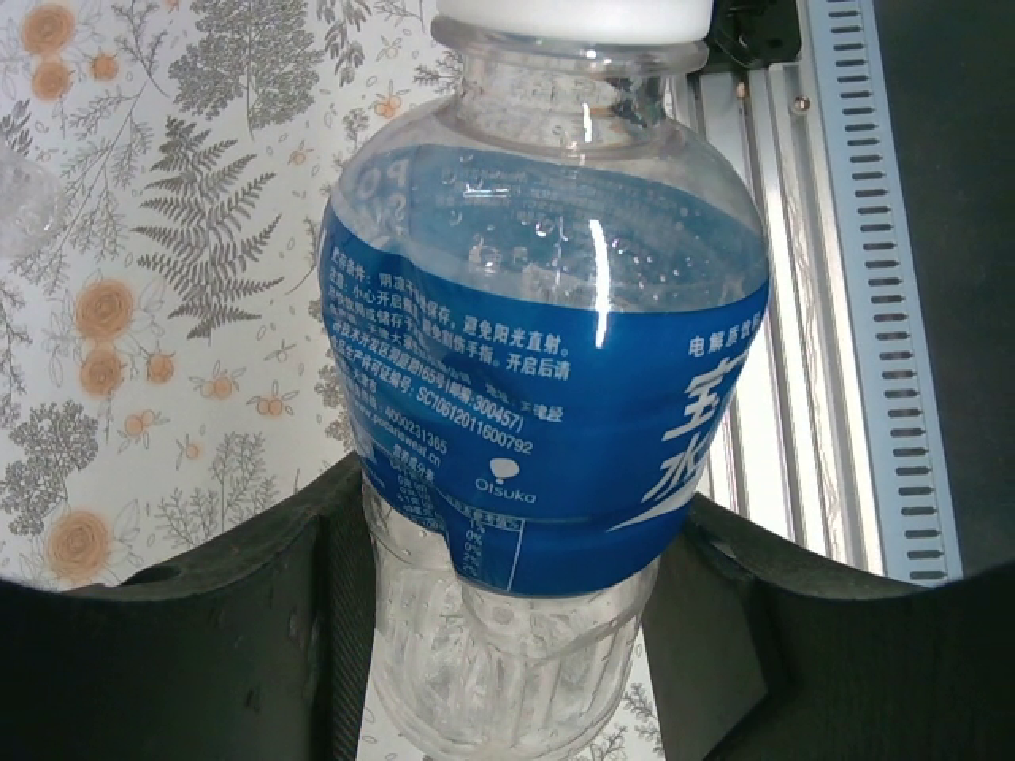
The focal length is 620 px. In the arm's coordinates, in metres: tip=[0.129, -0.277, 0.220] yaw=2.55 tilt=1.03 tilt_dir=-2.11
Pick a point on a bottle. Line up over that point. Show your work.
Bottle: pixel (544, 257)
Where the gripper would land: (506, 459)
Gap right in the image ≈ 0.013 m
Gap up in the image ≈ 0.018 m
Image right, in the arm's axes = (cos(yaw), sin(yaw)) = (cos(2.55), sin(2.55)) = (-0.830, 0.558)
Image up, in the arm's axes = (-sin(yaw), cos(yaw)) = (-0.558, -0.830)
Move = gap right × image right + gap up × image up = 0.013 × (-0.830, 0.558) + 0.018 × (-0.558, -0.830) = (-0.021, -0.008) m
Target = tip + move = (0.129, -0.277) + (-0.021, -0.008) = (0.108, -0.285) m
Length of the move = √((-0.021)² + (-0.008)²) = 0.022 m
Lined up before the move (within 0.02 m)? 0.022 ≥ 0.02, so no
